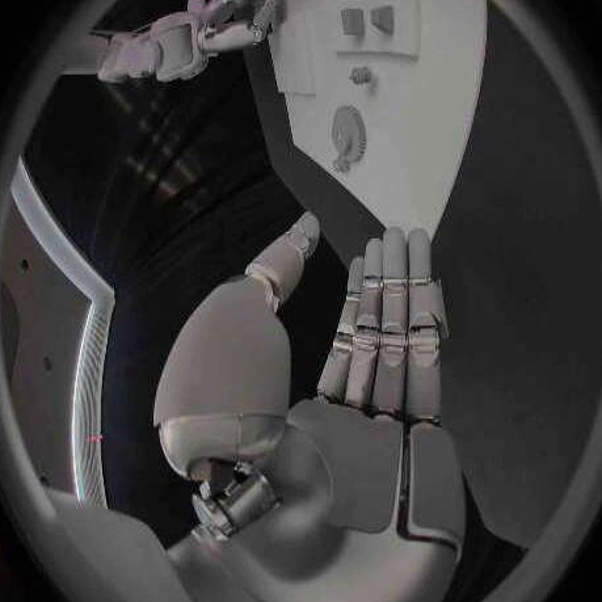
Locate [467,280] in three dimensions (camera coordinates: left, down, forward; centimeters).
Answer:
(-17.4, -1.8, 13.8)

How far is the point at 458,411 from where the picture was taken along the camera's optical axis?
0.215 m

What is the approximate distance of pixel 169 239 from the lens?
178.8 cm

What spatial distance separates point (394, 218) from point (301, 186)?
439 millimetres

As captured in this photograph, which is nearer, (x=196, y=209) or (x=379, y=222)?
(x=379, y=222)

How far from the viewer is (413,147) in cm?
12.6

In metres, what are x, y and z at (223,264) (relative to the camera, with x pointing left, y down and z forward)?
(0.645, -0.243, 1.413)

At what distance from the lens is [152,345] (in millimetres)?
1084

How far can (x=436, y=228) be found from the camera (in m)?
0.148

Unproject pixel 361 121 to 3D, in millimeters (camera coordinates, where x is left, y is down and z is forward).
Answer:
(-71, -173, 167)

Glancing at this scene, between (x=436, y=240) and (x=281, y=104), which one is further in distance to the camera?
(x=281, y=104)

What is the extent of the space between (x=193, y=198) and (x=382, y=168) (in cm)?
245.6

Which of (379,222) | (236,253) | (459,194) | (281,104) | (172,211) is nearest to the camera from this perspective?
(459,194)

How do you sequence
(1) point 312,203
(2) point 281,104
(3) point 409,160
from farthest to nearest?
(1) point 312,203, (2) point 281,104, (3) point 409,160

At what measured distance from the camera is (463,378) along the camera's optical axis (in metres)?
0.192

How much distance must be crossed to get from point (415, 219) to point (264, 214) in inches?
69.15

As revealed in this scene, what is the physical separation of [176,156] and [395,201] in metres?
2.326

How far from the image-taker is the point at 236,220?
5.693 feet

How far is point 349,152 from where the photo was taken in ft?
0.678

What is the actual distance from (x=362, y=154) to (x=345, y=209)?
139mm

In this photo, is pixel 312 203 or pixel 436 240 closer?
pixel 436 240

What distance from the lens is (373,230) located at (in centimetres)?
27.6

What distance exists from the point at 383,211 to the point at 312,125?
20.6 cm
